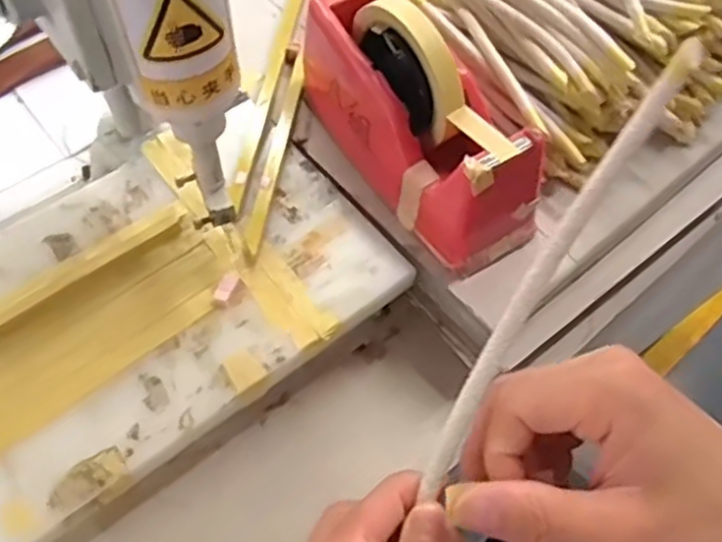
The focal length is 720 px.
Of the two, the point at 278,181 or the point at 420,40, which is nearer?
the point at 420,40

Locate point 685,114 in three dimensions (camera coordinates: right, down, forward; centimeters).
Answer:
(23.7, -11.4, 51.8)

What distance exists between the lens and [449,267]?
475 millimetres

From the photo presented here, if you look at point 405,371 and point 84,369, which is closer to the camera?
point 84,369

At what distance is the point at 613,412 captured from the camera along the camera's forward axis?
0.27 m

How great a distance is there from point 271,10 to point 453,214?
277mm

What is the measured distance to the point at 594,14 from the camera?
1.629 ft

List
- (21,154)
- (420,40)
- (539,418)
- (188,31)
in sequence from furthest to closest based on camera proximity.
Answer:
(21,154), (420,40), (188,31), (539,418)

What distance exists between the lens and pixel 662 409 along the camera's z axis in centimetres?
28.1

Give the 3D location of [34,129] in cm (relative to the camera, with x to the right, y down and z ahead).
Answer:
(-28.0, -12.2, 60.9)

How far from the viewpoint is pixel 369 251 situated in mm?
481

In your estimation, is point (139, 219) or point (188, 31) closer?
point (188, 31)

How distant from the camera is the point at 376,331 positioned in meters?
0.53

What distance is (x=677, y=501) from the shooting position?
0.27m

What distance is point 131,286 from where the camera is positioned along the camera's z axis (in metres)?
0.47

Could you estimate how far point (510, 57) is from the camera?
0.51 m

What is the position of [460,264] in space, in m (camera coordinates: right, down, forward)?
(0.064, -0.005, 0.469)

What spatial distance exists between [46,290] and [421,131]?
0.855 ft

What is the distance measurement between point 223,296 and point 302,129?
15.2cm

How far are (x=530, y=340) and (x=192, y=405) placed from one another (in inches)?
11.39

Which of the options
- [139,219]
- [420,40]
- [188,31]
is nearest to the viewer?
[188,31]

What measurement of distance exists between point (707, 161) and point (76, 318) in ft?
1.52

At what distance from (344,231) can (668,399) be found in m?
0.26
